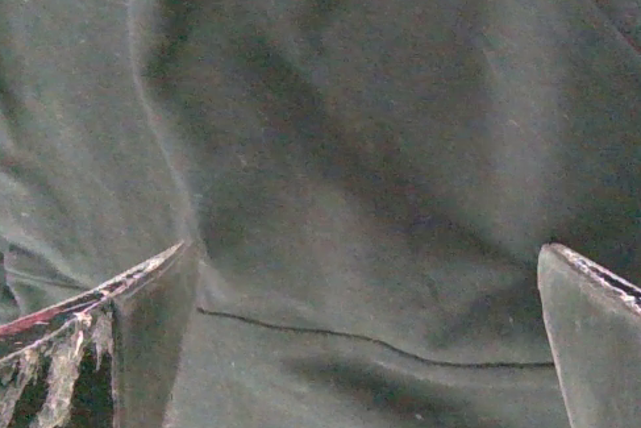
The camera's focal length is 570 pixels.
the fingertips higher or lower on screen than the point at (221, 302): Higher
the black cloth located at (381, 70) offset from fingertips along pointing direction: 3.0cm
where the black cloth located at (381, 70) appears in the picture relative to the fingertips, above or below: Above
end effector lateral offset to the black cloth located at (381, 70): Right 0.3cm
